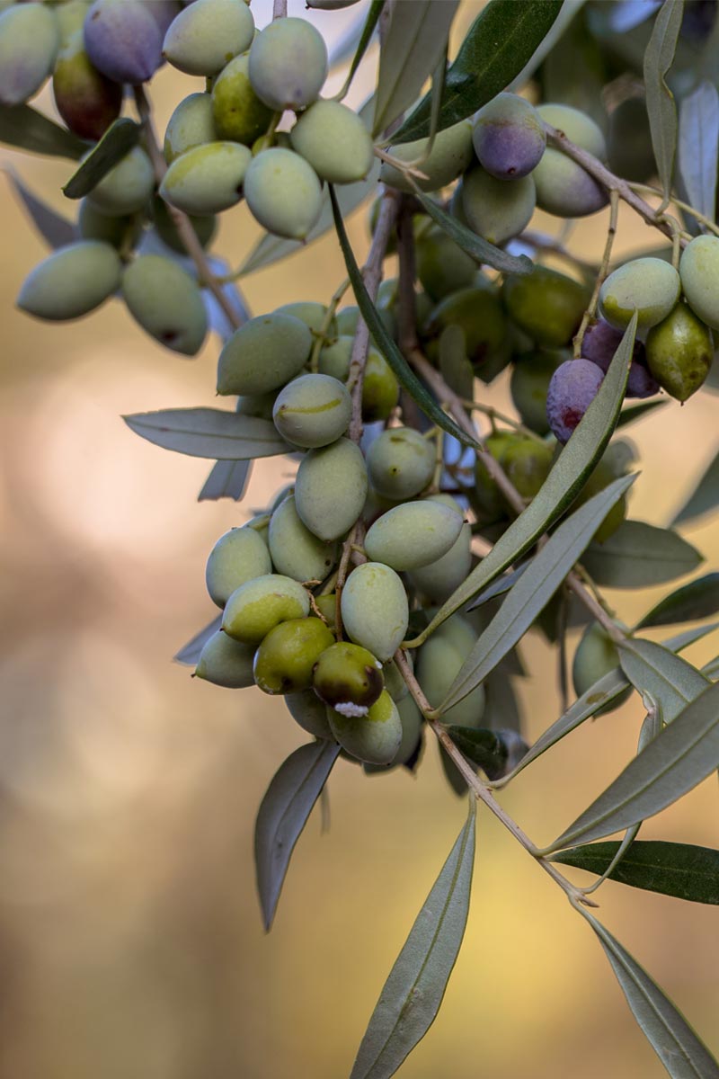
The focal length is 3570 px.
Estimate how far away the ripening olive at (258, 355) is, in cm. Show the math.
Edges: (220, 355), (309, 355)
Physical size ≈ 2.0 cm
Size in pixels = 309 − 220 = 89 px
Distance = focal length × physical size ÷ size in pixels = 3570 × 2.0 ÷ 89 = 80.2 cm
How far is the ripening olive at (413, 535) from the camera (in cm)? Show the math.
Edges: (364, 548), (463, 522)
Physical size ≈ 2.2 cm
Size in pixels = √((463 − 364)² + (548 − 522)²) = 102 px
Distance = focal length × physical size ÷ size in pixels = 3570 × 2.2 ÷ 102 = 77.0 cm
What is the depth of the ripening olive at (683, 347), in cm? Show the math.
Edges: (650, 330), (703, 385)
Physical size ≈ 1.6 cm
Size in pixels = √((703 − 650)² + (385 − 330)²) = 76 px
Distance = focal length × physical size ÷ size in pixels = 3570 × 1.6 ÷ 76 = 75.2 cm
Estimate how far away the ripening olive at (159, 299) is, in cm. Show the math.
Edges: (129, 263), (204, 341)
Physical size ≈ 2.6 cm
Size in pixels = √((204 − 129)² + (341 − 263)²) = 108 px
Distance = focal length × physical size ÷ size in pixels = 3570 × 2.6 ÷ 108 = 85.9 cm
